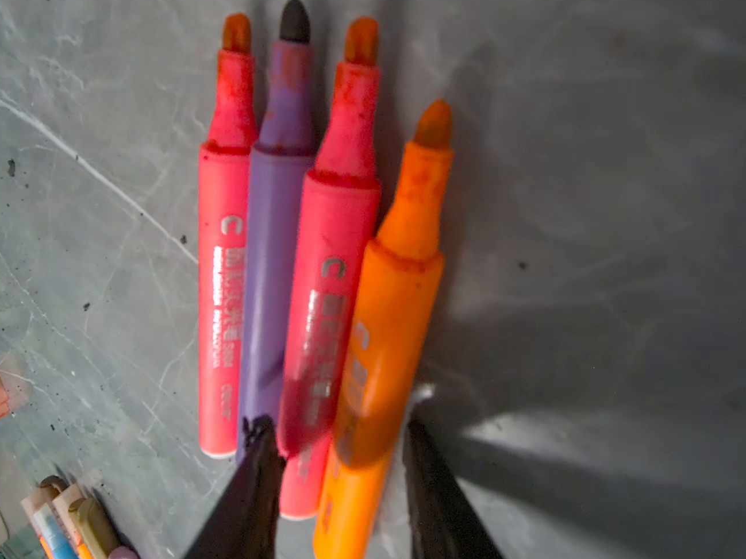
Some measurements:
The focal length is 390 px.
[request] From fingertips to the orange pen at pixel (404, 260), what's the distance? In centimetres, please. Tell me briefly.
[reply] It's 5.4 cm.
